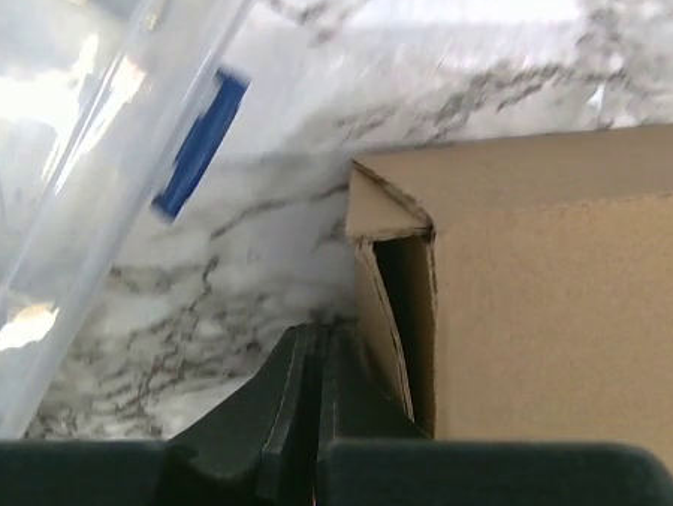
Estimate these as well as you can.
The cardboard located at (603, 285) right of the gripper? (Y/N) Answer: Y
Say the depth of the cardboard. Reply in plain English. Answer: The estimated depth of the cardboard from the camera is 10 centimeters.
